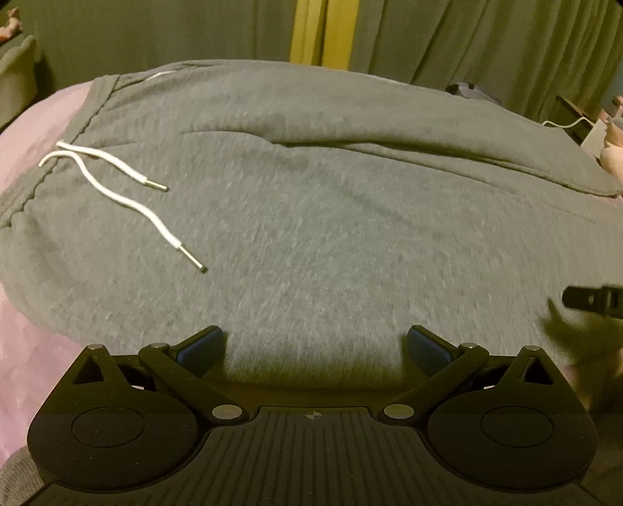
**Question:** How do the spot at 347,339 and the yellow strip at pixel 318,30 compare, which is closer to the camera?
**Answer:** the spot at 347,339

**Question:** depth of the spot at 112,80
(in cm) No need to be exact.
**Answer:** 29 centimeters

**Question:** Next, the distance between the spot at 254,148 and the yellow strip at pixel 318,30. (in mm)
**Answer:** 933 millimeters

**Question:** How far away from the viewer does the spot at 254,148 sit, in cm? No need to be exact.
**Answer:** 23 centimeters

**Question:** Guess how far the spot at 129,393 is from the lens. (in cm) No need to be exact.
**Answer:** 6 centimeters

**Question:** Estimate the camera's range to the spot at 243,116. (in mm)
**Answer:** 232 millimeters

